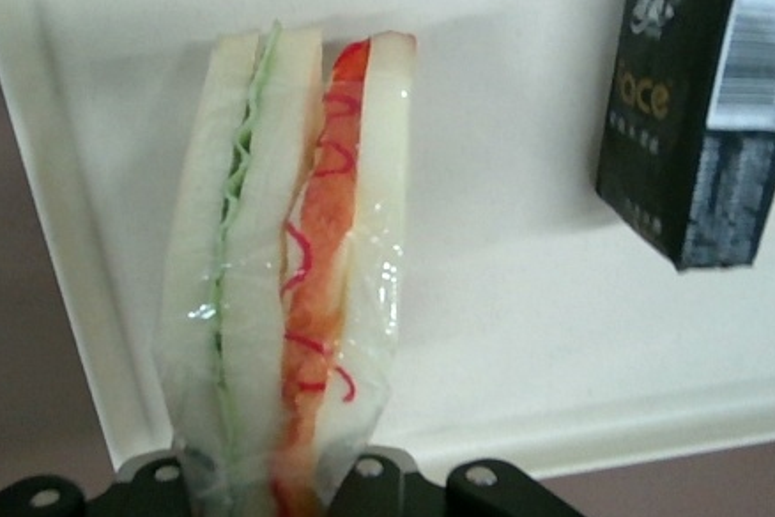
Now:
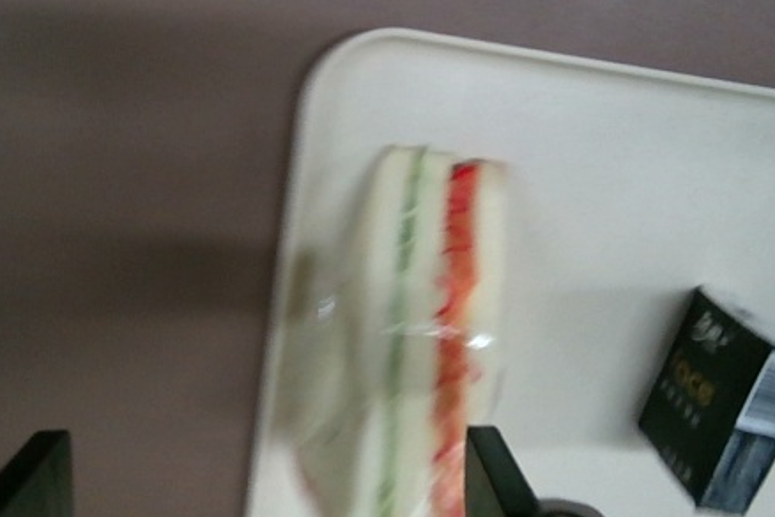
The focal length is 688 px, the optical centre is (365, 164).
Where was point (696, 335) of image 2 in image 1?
[635, 26]
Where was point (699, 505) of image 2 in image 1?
[680, 268]
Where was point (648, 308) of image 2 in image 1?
[564, 13]
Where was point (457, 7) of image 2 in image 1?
out of view
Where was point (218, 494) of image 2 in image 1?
[62, 405]
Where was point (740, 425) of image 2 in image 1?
[714, 124]
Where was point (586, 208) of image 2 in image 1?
out of view
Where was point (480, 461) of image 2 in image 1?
on the gripper
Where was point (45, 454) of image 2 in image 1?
on the gripper
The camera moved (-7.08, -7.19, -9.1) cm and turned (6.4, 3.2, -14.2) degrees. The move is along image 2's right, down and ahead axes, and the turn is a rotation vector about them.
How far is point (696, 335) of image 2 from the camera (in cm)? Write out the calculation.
Match in image 1: (635, 26)
Lens distortion: small
With the camera's turn undone = (635, 26) rotated by (-6.4, -3.2, 14.2) degrees = (605, 169)
Parallax in y = 169 - 335 = -166 px
Pixels from centre = 169 - 164 = 5 px
Depth = (focal length * move down - pixels from centre * move ahead) / parallax = (688 * (-7.19) - 5 * (-9.1)) / (-166) = (-4946.72 - (-45.5)) / (-166) = -4901.22 / (-166) = 29.5 cm
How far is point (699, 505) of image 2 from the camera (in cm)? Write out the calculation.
Match in image 1: (680, 268)
Lens distortion: small
With the camera's turn undone = (680, 268) rotated by (-6.4, -3.2, 14.2) degrees = (599, 415)
Parallax in x = 599 - 699 = -100 px
Pixels from centre = 599 - 365 = 234 px
Depth = (focal length * move right - pixels from centre * move ahead) / parallax = (688 * (-7.08) - 234 * (-9.1)) / (-100) = (-4871.04 - (-2129.4)) / (-100) = -2741.64 / (-100) = 27.4 cm
